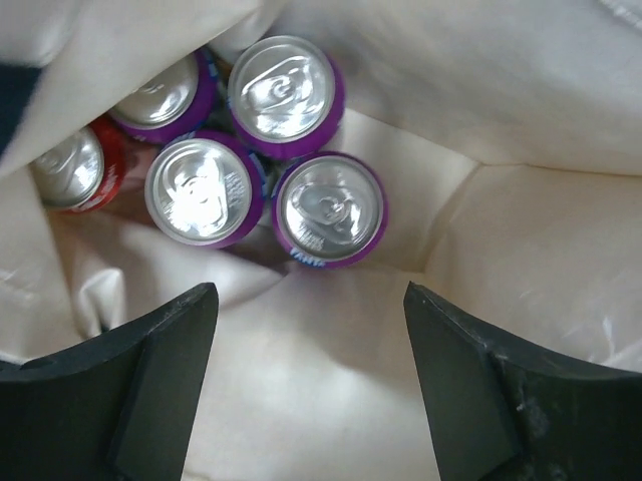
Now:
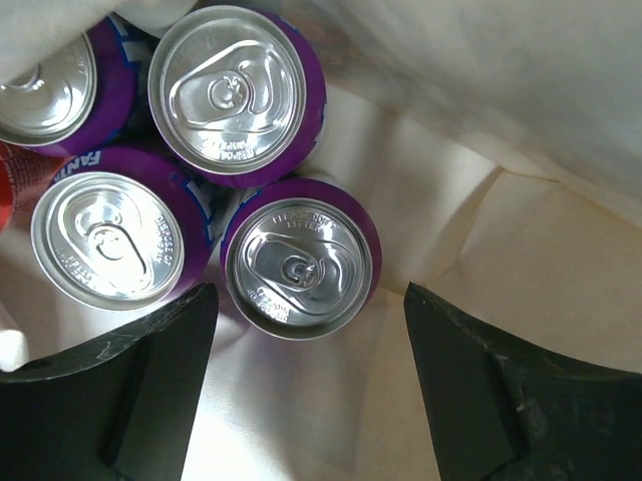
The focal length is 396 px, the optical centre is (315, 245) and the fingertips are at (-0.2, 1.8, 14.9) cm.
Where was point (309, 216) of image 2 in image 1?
[337, 169]
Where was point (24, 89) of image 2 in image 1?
[148, 92]
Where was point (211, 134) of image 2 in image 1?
[269, 117]
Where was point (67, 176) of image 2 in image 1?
[173, 144]
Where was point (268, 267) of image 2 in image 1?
[308, 206]
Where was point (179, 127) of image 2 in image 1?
[246, 114]
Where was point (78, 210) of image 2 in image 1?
[179, 168]
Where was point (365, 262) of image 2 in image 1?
[377, 203]
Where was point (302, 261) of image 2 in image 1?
[332, 202]
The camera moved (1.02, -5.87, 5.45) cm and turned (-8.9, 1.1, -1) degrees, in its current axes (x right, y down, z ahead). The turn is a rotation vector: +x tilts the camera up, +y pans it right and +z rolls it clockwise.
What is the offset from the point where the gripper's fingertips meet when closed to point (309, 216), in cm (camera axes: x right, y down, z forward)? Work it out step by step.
In image 1: (337, 169)
Lens distortion: small
Without the rotation = (337, 169) rotated by (8.9, -1.1, 1) degrees = (332, 103)
Parallax in y = 103 - 216 = -113 px
Pixels from centre = 103 - 245 = -142 px
Depth = (focal length * move down - pixels from centre * move ahead) / parallax = (396 * (-5.87) - (-142) * 5.45) / (-113) = (-2324.52 - (-773.9)) / (-113) = -1550.62 / (-113) = 13.7 cm
Right of the camera = (x - centre x) * depth / focal length = (309 - 315) * 13.7 / 396 = -0.2 cm
Down from the camera = (y - centre y) * depth / focal length = (216 - 245) * 13.7 / 396 = -1.0 cm
Offset = (right, down, depth) - fingertips = (-0.2, -1.0, 13.7) - (-0.2, 1.8, 14.9) = (0.0, -2.8, -1.2) cm
Between the fingers? no
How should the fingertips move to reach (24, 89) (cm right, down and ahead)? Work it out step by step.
In image 1: (148, 92)
Lens distortion: small
Without the rotation = (148, 92) rotated by (8.9, -1.1, 1) degrees = (129, 11)
Parallax in x = 129 - 24 = 105 px
Pixels from centre = 129 - 315 = -186 px
Depth = (focal length * move right - pixels from centre * move ahead) / parallax = (396 * 1.02 - (-186) * 5.45) / 105 = (403.92 - (-1013.7)) / 105 = 1417.62 / 105 = 13.5 cm
Right of the camera: about -10.1 cm
Down from the camera: about -5.3 cm
Offset = (right, down, depth) - fingertips = (-10.1, -5.3, 13.5) - (-0.2, 1.8, 14.9) = (-9.9, -7.1, -1.4) cm
Between the fingers? no
